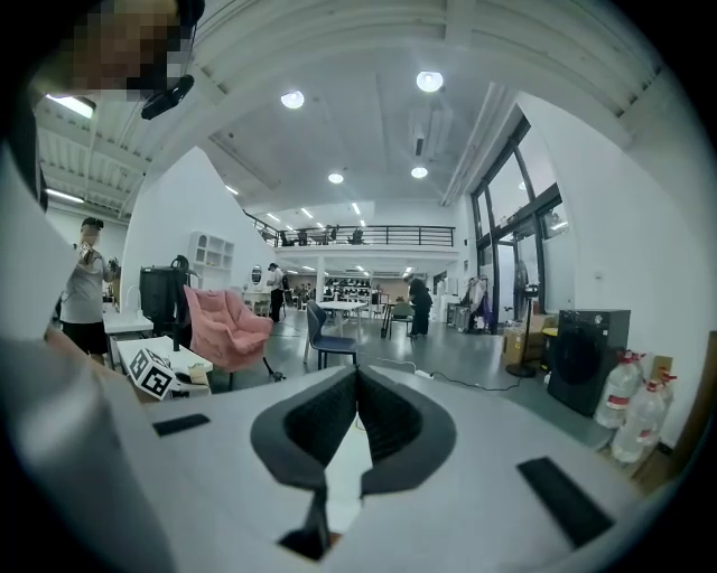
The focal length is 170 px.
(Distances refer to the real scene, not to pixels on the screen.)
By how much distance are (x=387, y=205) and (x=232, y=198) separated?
5396 mm

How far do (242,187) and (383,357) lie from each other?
8830 mm

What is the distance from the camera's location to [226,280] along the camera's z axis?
321.4 cm

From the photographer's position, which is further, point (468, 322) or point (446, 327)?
point (446, 327)

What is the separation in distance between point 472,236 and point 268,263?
6415 millimetres

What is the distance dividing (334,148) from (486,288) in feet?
20.035

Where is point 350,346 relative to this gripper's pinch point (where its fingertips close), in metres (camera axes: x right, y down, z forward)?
(-0.073, 0.521, 1.384)

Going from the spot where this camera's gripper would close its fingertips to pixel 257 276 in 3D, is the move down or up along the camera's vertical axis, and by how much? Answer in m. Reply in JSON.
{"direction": "up", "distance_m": 0.247}

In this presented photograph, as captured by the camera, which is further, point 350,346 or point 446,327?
point 446,327

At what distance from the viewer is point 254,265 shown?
13.828 feet

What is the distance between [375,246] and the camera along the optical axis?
6.068 m

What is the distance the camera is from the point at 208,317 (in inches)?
48.62

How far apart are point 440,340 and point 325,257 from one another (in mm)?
5033

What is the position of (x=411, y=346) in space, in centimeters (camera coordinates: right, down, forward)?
(93.1, 110.4, 280.1)

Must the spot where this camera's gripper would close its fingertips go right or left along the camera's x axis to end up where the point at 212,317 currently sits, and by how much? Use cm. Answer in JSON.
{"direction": "left", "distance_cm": 136.8}

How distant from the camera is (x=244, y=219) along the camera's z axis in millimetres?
3658

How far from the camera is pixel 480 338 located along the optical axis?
3178 millimetres

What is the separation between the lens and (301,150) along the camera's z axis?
15.226 feet

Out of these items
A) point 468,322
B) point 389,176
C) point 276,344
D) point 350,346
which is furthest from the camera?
point 389,176

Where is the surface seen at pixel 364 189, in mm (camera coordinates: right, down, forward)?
(239, -3846, 6364)

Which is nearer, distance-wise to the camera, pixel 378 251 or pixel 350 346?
pixel 350 346

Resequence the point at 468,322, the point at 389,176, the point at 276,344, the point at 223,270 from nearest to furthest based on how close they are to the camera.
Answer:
the point at 276,344
the point at 223,270
the point at 468,322
the point at 389,176

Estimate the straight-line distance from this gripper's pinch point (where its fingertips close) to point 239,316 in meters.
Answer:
1.912

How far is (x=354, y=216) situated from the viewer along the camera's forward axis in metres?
8.113

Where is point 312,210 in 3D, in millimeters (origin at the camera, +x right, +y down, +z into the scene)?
(-2347, -3665, 7933)

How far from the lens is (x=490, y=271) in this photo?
3825 millimetres

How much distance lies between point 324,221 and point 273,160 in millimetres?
4174
